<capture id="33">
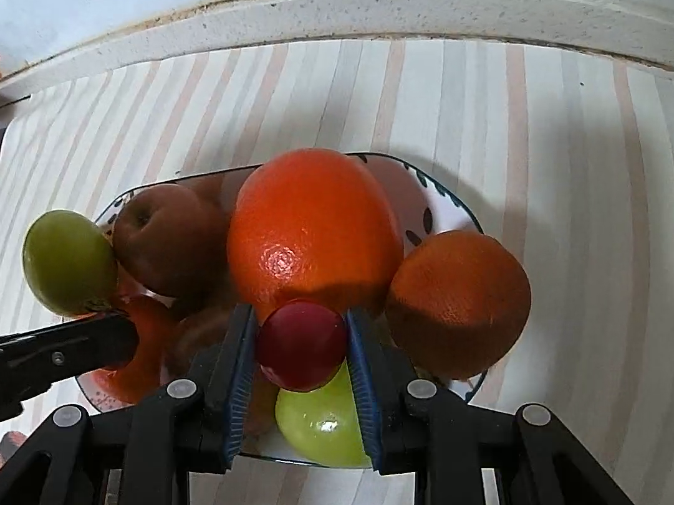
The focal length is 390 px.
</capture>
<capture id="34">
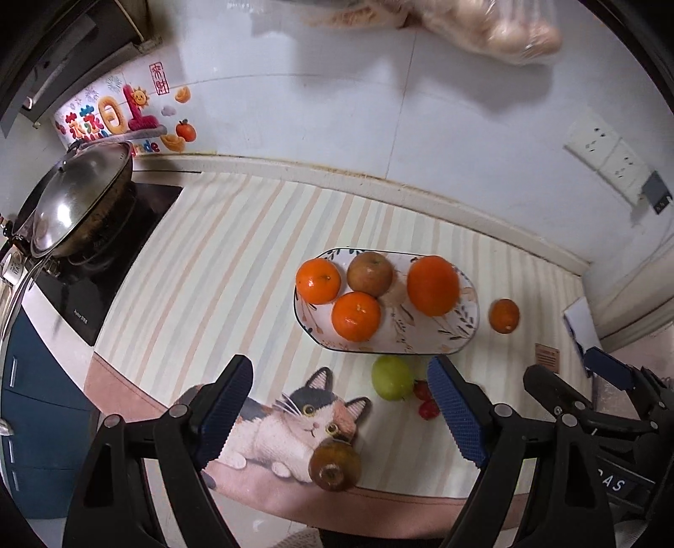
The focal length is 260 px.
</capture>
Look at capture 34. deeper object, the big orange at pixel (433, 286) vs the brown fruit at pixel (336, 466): The big orange
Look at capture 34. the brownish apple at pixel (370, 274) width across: 6.4 cm
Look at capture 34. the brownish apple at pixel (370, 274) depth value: 33.4 cm
